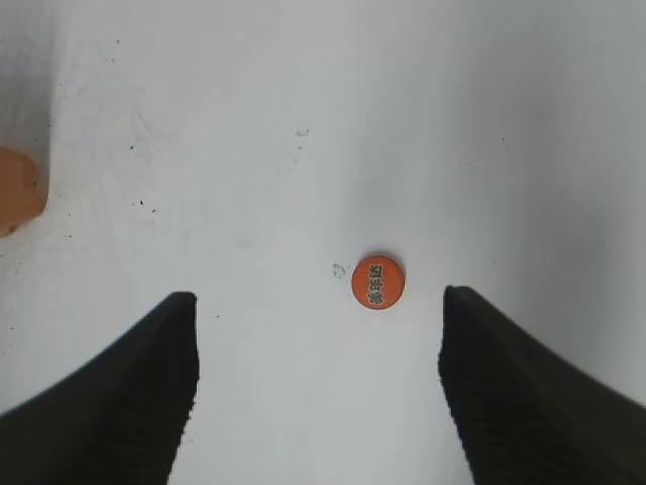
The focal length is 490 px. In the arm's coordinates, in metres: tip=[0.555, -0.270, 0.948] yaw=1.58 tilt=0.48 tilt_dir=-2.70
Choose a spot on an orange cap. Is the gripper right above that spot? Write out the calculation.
Orange cap: pixel (378, 278)
Spot straight below the gripper: (374, 272)
Gap right in the image ≈ 0.001 m
Gap up in the image ≈ -0.003 m
Image right, in the arm's axes = (cos(yaw), sin(yaw)) = (cos(1.58), sin(1.58)) = (-0.009, 1.000)
Image up, in the arm's axes = (-sin(yaw), cos(yaw)) = (-1.000, -0.009)
Move = gap right * image right + gap up * image up = 0.001 * (-0.009, 1.000) + (-0.003) * (-1.000, -0.009) = (0.003, 0.001) m
Goal = tip + move = (0.555, -0.270) + (0.003, 0.001) = (0.558, -0.269) m
Length of the move = sqrt(0.003^2 + 0.001^2) = 0.003 m
Lined up (within 0.02 m)? 0.003 < 0.02, so yes
